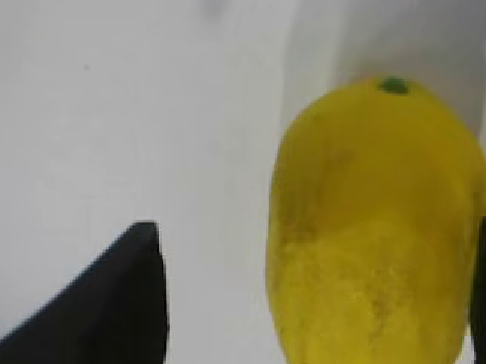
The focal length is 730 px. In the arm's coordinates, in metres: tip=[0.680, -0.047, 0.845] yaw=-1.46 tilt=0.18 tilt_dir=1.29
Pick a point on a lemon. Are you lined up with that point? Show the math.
Lemon: at (382, 189)
Spot straight below the gripper: (320, 244)
Gap right in the picture ≈ 0.010 m
Gap up in the picture ≈ 0.010 m
Picture right, in the arm's axes = (cos(yaw), sin(yaw)) = (cos(-1.46), sin(-1.46)) = (0.111, -0.994)
Picture up, in the arm's axes = (-sin(yaw), cos(yaw)) = (0.994, 0.111)
Move = gap right × picture right + gap up × picture up = 0.010 × (0.111, -0.994) + 0.010 × (0.994, 0.111) = (0.011, -0.009) m
Goal = tip + move = (0.680, -0.047) + (0.011, -0.009) = (0.691, -0.056) m
Distance to move = √(0.011² + (-0.009)²) = 0.014 m
Lined up (within 0.02 m)? 0.014 < 0.02, so yes
